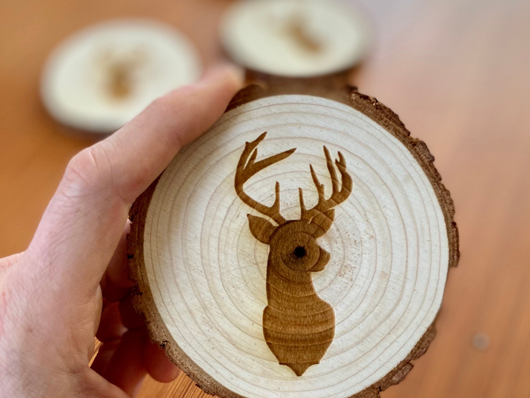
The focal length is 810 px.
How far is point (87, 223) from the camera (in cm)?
22.0
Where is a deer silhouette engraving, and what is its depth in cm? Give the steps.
Location: (293, 261)
Edges: (286, 152), (300, 375)
Span in pixels = √((300 − 286)² + (375 − 152)²) = 223 px
Physical span ≈ 6.4 cm
Distance = focal length × physical span / span in pixels = 810 × 6.4 / 223 = 23.2 cm
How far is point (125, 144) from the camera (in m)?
0.23
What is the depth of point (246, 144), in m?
0.23
